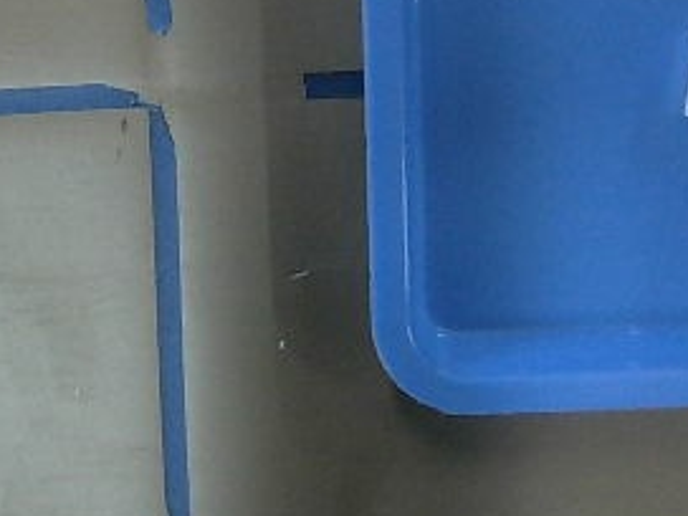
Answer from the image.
Along the viewing direction, how far away is the spot at pixel (x=34, y=479)? Roughly is fine. Reply in plain English. The spot at pixel (x=34, y=479) sits 48 cm from the camera.
Let me check the distance from the spot at pixel (x=583, y=266) to the spot at pixel (x=34, y=479). Roughly is fine. Reply in plain English. In the real scene, the spot at pixel (x=583, y=266) and the spot at pixel (x=34, y=479) are separated by 24 cm, point to point.
Work out how far the spot at pixel (x=352, y=249) is from the camera's viewpoint. Roughly is fine. Reply in plain English. From the viewpoint of this photo, the spot at pixel (x=352, y=249) is 48 cm away.
I need the actual distance from the spot at pixel (x=44, y=77) to the spot at pixel (x=352, y=249), not the on-screen one. Roughly is fine. Reply in plain English. Between the spot at pixel (x=44, y=77) and the spot at pixel (x=352, y=249), the distance is 14 cm.
Depth reading at the spot at pixel (x=567, y=362)? Roughly is fine. Reply in plain English. Measured from the camera, the spot at pixel (x=567, y=362) is 48 cm away.
Let me know the depth of the spot at pixel (x=567, y=67). Roughly is fine. Reply in plain English. The spot at pixel (x=567, y=67) has a depth from the camera of 47 cm.
Give the depth of the spot at pixel (x=583, y=266) relative to the camera. Roughly is fine. Reply in plain English. The spot at pixel (x=583, y=266) lies at roughly 49 cm from the camera.
